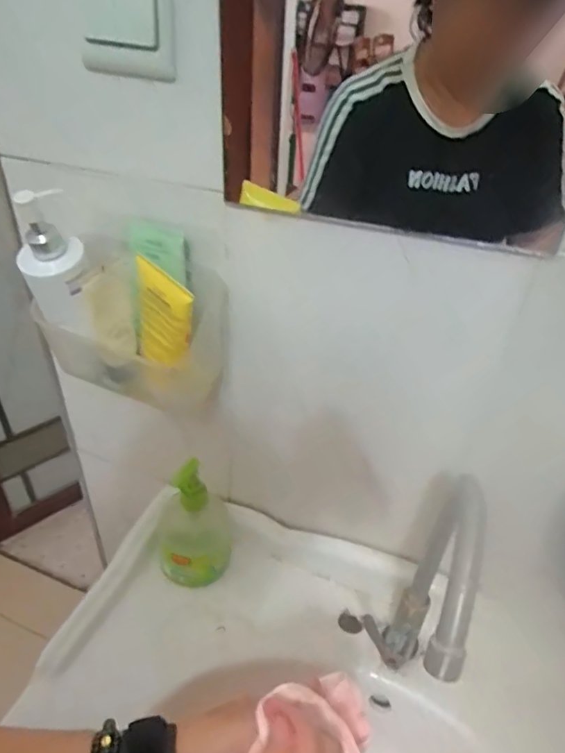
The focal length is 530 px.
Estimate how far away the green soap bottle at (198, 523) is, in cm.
62.4
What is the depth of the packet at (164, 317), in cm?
42.9
